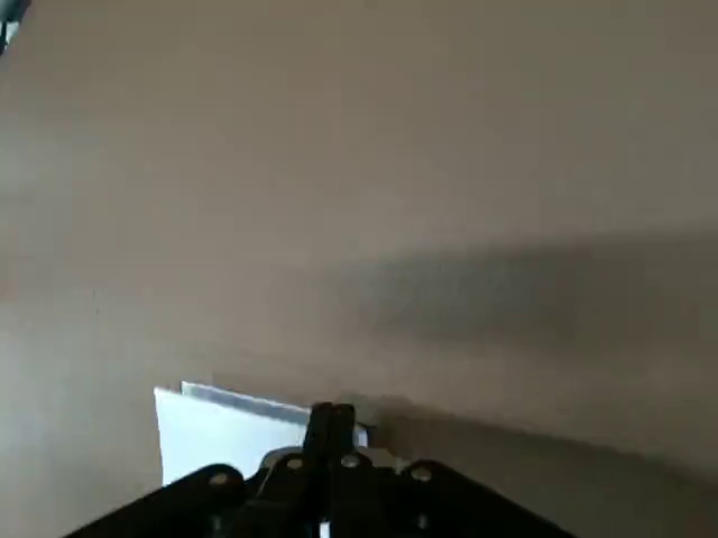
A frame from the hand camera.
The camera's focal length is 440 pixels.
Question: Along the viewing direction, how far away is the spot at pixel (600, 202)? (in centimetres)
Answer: 12.3

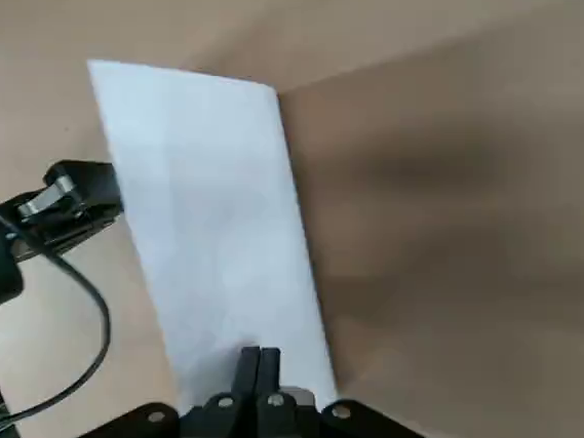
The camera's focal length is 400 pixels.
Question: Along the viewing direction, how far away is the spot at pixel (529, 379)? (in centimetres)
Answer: 19.8

